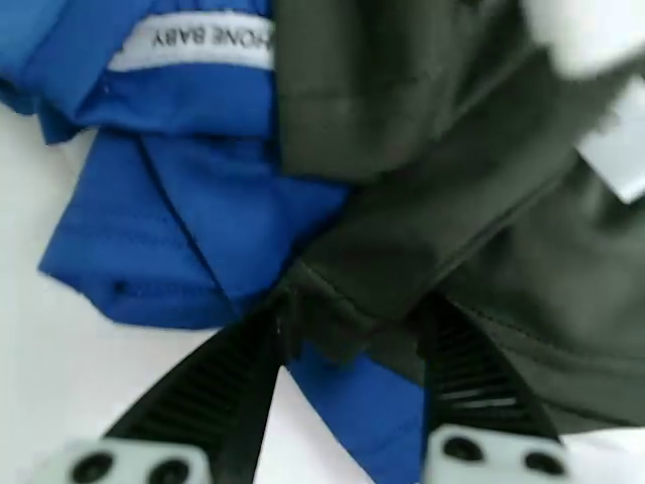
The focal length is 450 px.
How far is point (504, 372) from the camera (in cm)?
9.4
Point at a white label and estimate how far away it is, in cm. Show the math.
Pixel: (188, 37)
Edge pixels: (125, 42), (272, 39)
Size in the image = √((272 − 125)² + (42 − 39)²) = 147 px
True size ≈ 3.3 cm
Distance from the camera = focal length × true size / size in the image = 450 × 3.3 / 147 = 10.1 cm
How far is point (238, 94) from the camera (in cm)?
10.5
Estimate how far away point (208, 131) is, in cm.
11.0
